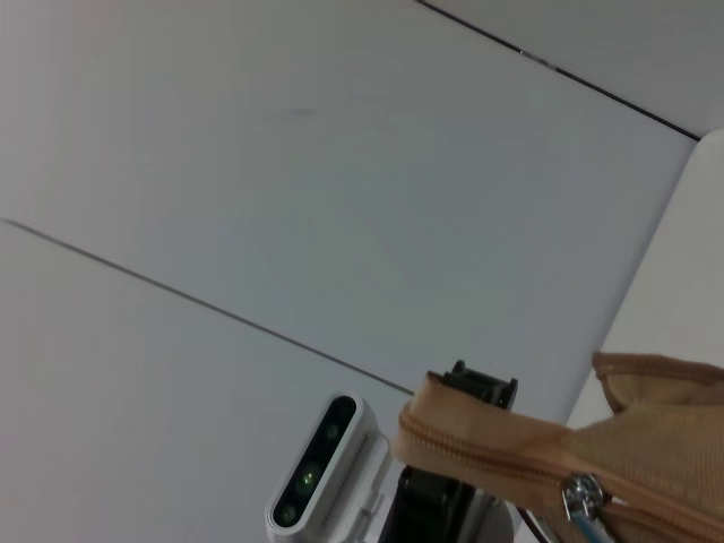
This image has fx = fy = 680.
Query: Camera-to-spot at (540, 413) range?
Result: 31.8 inches
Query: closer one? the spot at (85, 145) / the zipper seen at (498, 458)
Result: the zipper seen at (498, 458)
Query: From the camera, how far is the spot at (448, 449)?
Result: 8.5 inches
